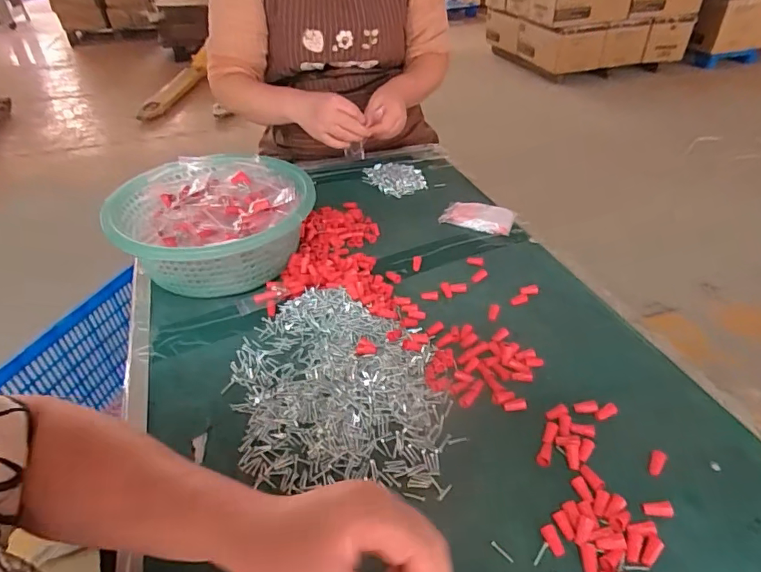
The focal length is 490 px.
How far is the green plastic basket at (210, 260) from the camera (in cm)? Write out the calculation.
Edges: (98, 218), (316, 197)
Real size ~ 31.5 cm
Size in the image = sqrt((316 - 98)**2 + (218 - 197)**2) = 219 px
Distance from the camera = focal length * real size / size in the image = 490 * 31.5 / 219 = 70.5 cm
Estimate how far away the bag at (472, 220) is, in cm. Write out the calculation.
Edges: (444, 210), (512, 225)
Real size ~ 11.6 cm
Size in the image = sqrt((512 - 444)**2 + (225 - 210)**2) = 70 px
Distance from the camera = focal length * real size / size in the image = 490 * 11.6 / 70 = 81.2 cm
